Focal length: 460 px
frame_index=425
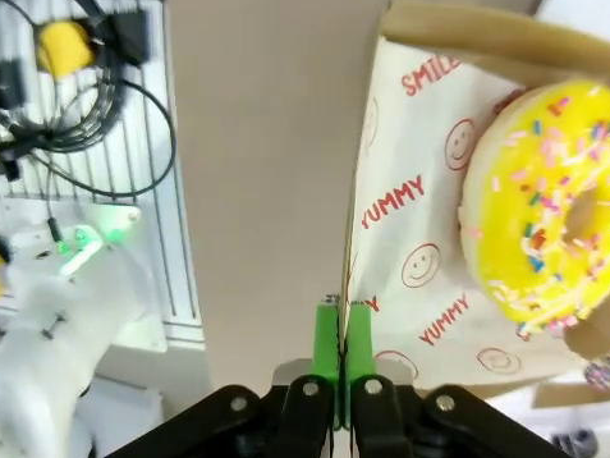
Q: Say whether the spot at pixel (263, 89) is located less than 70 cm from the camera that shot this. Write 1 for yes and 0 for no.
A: 1
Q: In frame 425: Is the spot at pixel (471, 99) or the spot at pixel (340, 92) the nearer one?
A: spot at pixel (471, 99)
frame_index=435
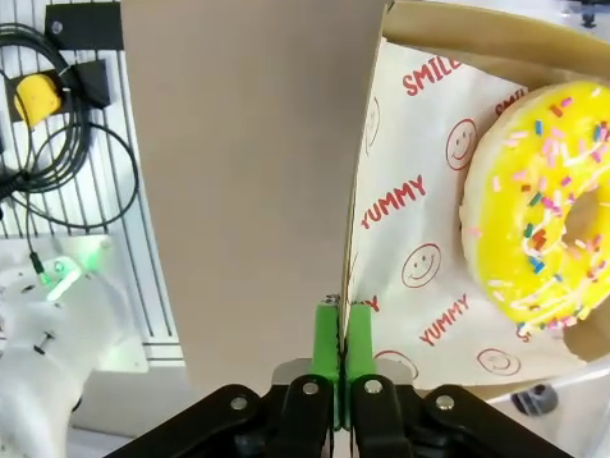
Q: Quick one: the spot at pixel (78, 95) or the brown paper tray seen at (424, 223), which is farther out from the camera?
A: spot at pixel (78, 95)
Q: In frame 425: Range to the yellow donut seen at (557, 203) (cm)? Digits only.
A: 13.4
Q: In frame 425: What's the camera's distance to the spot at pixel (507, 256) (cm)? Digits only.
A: 14.1
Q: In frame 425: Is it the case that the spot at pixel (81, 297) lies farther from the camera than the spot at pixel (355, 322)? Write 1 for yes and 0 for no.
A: 1
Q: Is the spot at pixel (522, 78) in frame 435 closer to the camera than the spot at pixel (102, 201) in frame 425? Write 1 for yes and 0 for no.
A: 1
